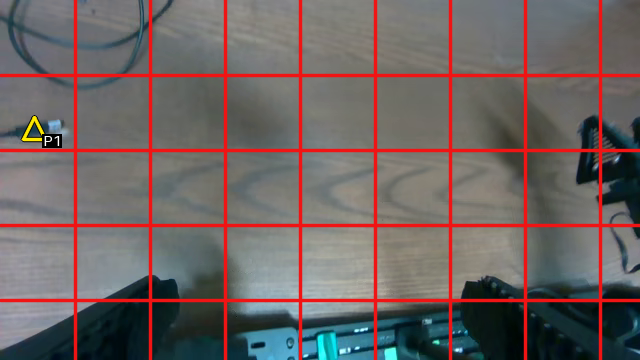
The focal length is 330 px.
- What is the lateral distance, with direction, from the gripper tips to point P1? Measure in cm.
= 32.6 left
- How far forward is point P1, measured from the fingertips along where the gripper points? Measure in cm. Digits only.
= 28.1
